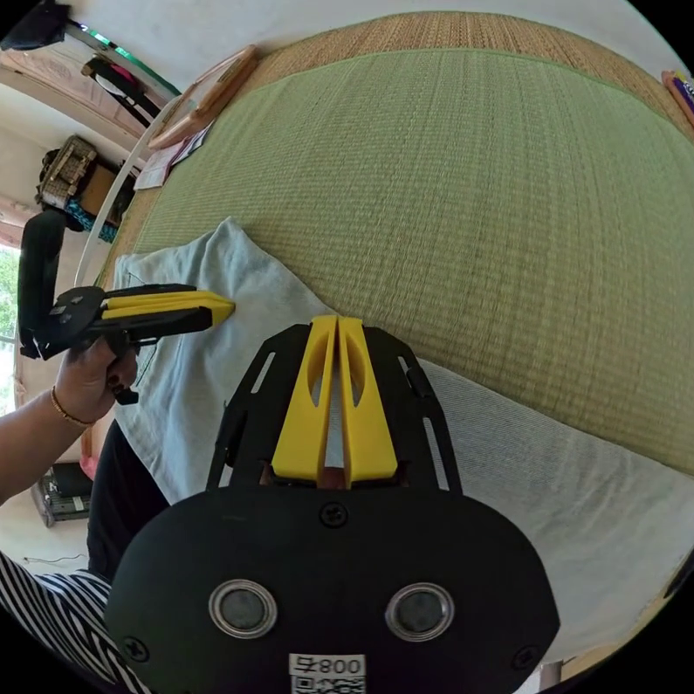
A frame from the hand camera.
Need the farther of the spot at 491,420 and the spot at 263,130 from the camera.
The spot at 263,130

Is the distance from the camera to the spot at 342,111 greater than the distance to the spot at 534,465? (yes/no)
Yes

how far apart the spot at 534,465 and the spot at 381,183
(Unit: m)
About 0.302 m

